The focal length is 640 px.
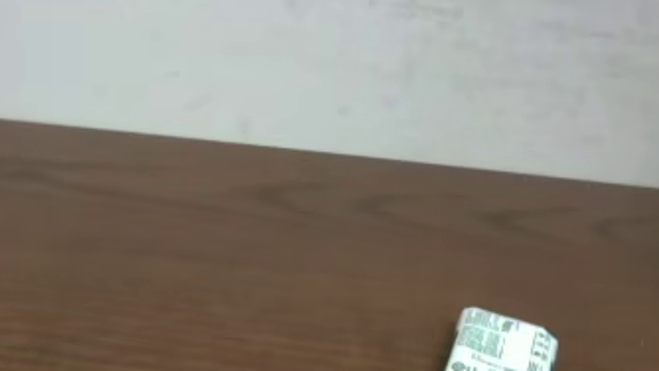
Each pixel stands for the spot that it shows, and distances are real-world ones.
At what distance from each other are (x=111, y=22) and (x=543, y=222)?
0.414m

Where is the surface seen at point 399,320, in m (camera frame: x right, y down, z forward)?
(0.045, 0.086, 0.401)

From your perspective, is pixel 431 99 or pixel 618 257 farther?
pixel 431 99

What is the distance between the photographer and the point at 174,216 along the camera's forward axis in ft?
1.606

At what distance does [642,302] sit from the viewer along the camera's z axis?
446mm

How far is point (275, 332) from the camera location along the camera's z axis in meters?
0.379

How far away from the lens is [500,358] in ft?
1.089

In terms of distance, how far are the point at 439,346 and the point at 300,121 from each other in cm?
29.8

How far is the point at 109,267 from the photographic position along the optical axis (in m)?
0.422

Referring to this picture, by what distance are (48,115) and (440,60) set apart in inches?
14.56

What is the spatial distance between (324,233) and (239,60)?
19.6 centimetres

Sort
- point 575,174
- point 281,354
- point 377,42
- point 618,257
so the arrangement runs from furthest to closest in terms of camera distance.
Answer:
point 575,174, point 377,42, point 618,257, point 281,354

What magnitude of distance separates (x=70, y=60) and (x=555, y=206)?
1.502ft

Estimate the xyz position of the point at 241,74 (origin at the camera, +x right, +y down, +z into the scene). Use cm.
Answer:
(-7.9, -10.0, 59.8)

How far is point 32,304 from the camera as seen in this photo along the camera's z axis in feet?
1.248

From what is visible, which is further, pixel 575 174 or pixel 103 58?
pixel 575 174

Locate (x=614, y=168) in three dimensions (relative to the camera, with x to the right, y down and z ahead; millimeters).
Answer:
(284, -16, 635)

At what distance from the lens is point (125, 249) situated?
44.3 centimetres

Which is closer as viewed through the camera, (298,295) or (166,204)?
(298,295)

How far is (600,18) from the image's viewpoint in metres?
0.572

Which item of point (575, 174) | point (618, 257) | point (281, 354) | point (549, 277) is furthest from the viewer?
point (575, 174)

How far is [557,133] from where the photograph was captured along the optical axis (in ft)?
2.029

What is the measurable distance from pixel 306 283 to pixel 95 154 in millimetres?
254
